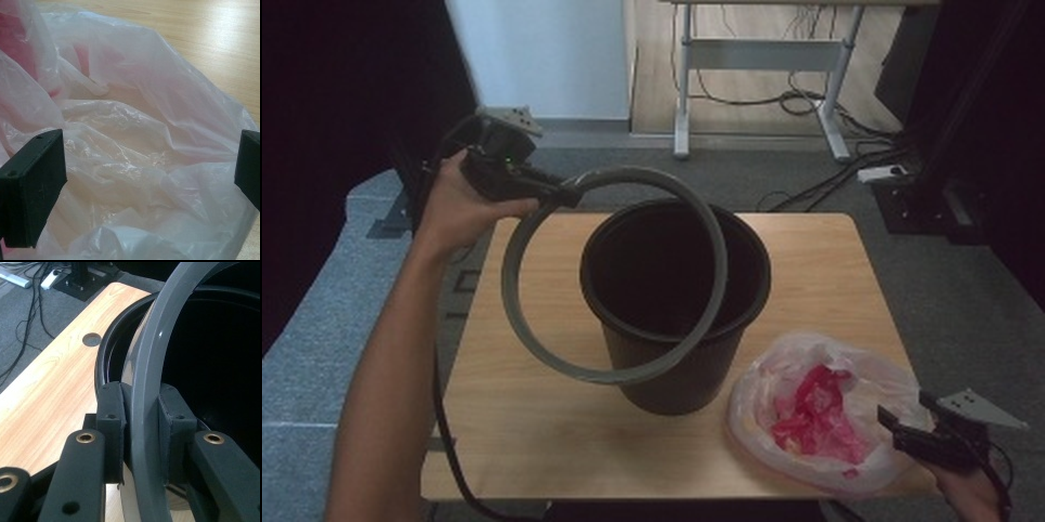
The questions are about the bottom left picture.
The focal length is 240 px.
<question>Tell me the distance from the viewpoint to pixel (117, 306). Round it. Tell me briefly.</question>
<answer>It's roughly 67 cm from the lens.</answer>
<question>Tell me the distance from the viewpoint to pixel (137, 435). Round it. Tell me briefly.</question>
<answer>It's roughly 8 cm from the lens.</answer>
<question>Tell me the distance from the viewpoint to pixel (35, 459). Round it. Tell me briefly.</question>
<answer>It's roughly 43 cm from the lens.</answer>
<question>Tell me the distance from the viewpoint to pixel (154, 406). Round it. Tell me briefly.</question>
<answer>It's roughly 9 cm from the lens.</answer>
